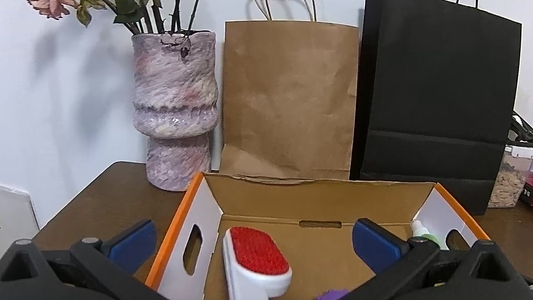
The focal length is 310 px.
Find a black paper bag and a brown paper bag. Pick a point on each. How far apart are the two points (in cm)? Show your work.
Black paper bag: at (438, 64), depth ≈ 36.8 cm
Brown paper bag: at (289, 75), depth ≈ 44.8 cm
Difference across the image ≈ 20.8 cm
Depth difference = 44.8 - 36.8 = 8.0 cm
Distance = √(difference across the image² + depth difference²) = √(20.8² + 8.0²) = 22.3 cm
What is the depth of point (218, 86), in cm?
50.9
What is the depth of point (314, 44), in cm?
43.1
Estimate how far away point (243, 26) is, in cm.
45.6
